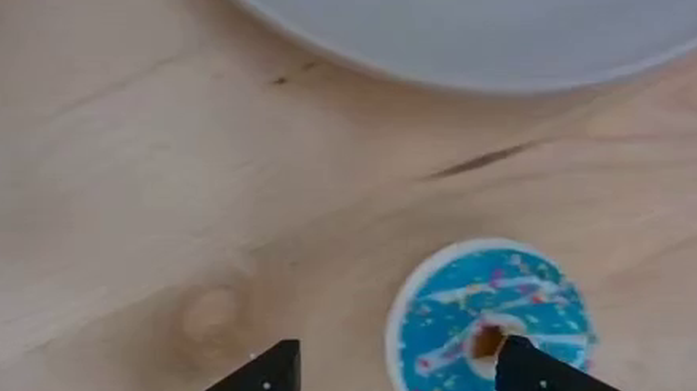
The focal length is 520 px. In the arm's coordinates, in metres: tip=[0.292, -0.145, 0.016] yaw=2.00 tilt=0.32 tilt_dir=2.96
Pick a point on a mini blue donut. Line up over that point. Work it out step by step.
Mini blue donut: at (486, 283)
Spot straight below the gripper: (356, 336)
Gap right in the picture ≈ 0.026 m
Gap up in the picture ≈ 0.016 m
Picture right, in the arm's axes = (cos(yaw), sin(yaw)) = (cos(2.00), sin(2.00)) = (-0.416, 0.909)
Picture up, in the arm's axes = (-sin(yaw), cos(yaw)) = (-0.909, -0.416)
Move = gap right * picture right + gap up * picture up = 0.026 * (-0.416, 0.909) + 0.016 * (-0.909, -0.416) = (-0.025, 0.017) m
Goal = tip + move = (0.292, -0.145) + (-0.025, 0.017) = (0.267, -0.128) m
Length of the move = sqrt((-0.025)^2 + 0.017^2) = 0.030 m
Already lined up (within 0.02 m)? 0.030 >= 0.02, so no
